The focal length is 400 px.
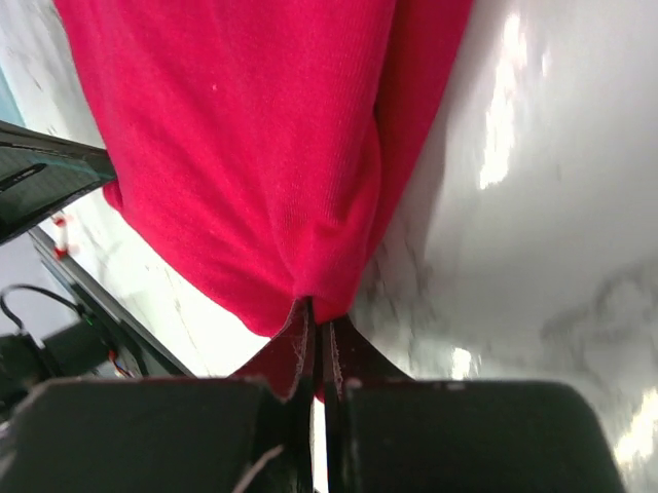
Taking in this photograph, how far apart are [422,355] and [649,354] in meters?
0.06

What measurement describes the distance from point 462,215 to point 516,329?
3.3cm

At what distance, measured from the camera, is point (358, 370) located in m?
0.08

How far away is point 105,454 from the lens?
0.099 ft

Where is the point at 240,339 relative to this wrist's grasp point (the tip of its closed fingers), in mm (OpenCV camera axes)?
(-48, 32, 83)

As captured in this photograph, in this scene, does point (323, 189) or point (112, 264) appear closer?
point (323, 189)

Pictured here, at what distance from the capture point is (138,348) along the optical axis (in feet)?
1.40

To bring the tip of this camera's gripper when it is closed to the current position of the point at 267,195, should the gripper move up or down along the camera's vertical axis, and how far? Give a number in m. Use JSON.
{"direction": "up", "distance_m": 0.037}

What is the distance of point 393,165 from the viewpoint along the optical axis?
102mm

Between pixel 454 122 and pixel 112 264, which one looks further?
pixel 112 264

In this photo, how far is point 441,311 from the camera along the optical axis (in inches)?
4.63

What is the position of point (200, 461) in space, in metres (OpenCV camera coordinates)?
(-0.009, 0.016, 0.030)

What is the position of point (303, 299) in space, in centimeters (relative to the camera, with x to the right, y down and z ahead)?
(-0.7, 1.6, 12.6)

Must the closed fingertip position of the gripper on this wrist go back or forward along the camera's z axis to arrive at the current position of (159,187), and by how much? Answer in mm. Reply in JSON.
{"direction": "forward", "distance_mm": 26}

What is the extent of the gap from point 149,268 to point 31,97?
17.6 cm

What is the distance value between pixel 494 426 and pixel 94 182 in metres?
0.24

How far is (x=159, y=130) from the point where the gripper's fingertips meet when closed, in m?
0.10

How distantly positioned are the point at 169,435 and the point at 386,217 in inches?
3.50

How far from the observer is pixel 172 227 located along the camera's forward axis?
181 millimetres

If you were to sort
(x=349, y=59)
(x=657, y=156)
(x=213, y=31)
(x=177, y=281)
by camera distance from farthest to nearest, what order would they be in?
(x=177, y=281)
(x=213, y=31)
(x=349, y=59)
(x=657, y=156)

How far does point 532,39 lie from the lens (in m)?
0.07

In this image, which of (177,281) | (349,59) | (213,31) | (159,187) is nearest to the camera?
(349,59)

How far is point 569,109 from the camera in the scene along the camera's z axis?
0.246ft

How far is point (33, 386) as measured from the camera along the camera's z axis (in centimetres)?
41.0

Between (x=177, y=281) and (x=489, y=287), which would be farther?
(x=177, y=281)

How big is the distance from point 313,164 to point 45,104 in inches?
11.74

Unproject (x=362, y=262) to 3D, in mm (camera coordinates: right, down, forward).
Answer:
(10, 4, 116)
